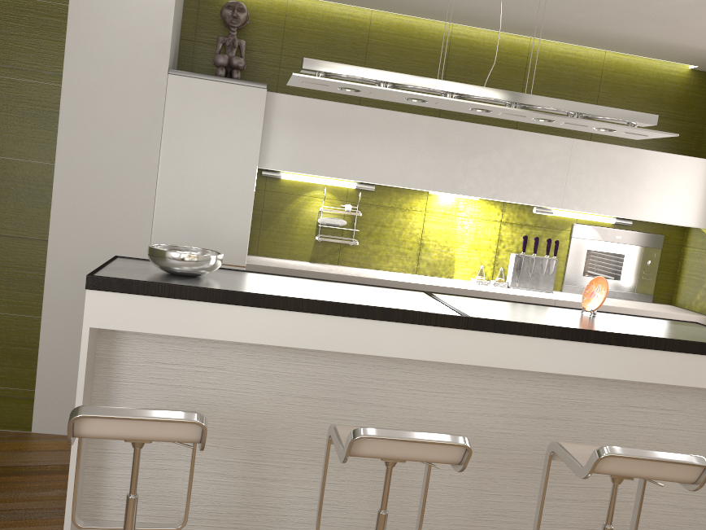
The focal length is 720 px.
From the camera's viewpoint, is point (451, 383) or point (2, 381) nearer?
point (451, 383)

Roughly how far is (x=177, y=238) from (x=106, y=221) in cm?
39

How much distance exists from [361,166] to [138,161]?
49.7 inches

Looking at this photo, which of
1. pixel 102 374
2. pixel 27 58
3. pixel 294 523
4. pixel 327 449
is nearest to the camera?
pixel 327 449

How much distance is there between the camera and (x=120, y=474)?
295 cm

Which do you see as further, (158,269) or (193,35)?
(193,35)

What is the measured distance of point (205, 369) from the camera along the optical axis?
296 centimetres

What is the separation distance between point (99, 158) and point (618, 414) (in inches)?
115

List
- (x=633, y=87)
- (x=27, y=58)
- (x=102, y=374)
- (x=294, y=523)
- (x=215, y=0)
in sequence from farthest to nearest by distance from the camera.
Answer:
(x=633, y=87) → (x=215, y=0) → (x=27, y=58) → (x=294, y=523) → (x=102, y=374)

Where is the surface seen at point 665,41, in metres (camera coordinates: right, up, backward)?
(1.82, 1.30, -4.26)

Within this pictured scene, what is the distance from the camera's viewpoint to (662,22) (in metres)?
3.88

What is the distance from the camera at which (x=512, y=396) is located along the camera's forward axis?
10.5 feet

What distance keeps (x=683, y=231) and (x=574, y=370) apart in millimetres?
2499

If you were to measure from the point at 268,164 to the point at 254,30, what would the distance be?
0.87 meters

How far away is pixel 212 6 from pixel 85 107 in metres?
1.04

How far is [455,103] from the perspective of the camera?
3046 millimetres

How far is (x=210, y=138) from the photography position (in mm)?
3958

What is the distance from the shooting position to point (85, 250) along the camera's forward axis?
3919mm

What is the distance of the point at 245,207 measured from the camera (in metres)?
4.03

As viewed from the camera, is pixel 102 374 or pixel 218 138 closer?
pixel 102 374

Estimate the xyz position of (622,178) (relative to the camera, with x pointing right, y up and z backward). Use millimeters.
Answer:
(1672, 534, -4519)

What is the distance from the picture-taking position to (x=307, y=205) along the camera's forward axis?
15.0ft

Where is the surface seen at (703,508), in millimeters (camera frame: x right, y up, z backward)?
(1648, -1146, -3419)
